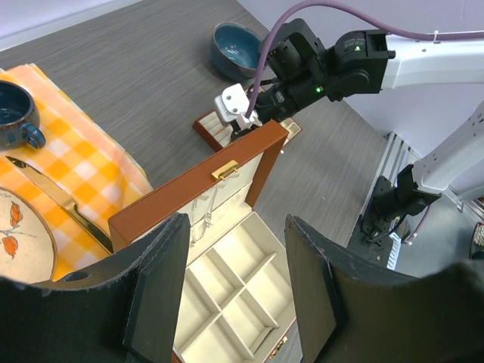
1. Forward distance along the gripper's axis, fingertips to the knife at (38, 178)?
0.195 metres or so.
2. Give the along-axis distance from the fingertip plane to the painted round plate at (27, 243).
0.101 metres ahead.
3. Measure the gap from the fingertips to the blue mug at (13, 124).
Around 0.387 metres to the blue mug at (13, 124).
4. In the left-right direction, how far is the painted round plate at (27, 243) from the fingers?
Around 0.271 metres left.
5. What is the remaining forward travel for the fingers to reach the box at (236, 315)?
0.053 metres or so.
